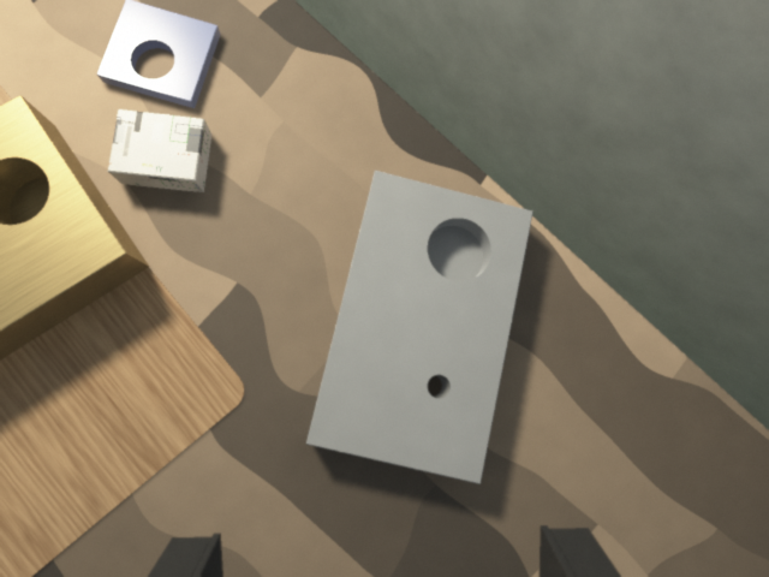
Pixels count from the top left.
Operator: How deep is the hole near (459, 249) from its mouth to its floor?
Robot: 1.9 centimeters
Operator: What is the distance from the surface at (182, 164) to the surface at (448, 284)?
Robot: 18.7 centimeters
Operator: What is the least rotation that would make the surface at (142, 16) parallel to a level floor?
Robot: 0 deg
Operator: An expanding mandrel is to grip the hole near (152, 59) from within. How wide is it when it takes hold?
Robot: 3.0 centimeters
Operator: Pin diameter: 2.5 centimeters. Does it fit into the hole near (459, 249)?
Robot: Yes
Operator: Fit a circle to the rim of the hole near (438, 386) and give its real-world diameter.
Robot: 1.5 centimeters
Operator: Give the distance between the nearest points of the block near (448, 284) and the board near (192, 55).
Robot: 13.4 centimeters
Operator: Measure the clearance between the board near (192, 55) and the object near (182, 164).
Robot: 1.8 centimeters
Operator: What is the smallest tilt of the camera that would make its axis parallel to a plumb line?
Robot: 10 deg
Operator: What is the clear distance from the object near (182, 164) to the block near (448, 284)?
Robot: 10.9 centimeters
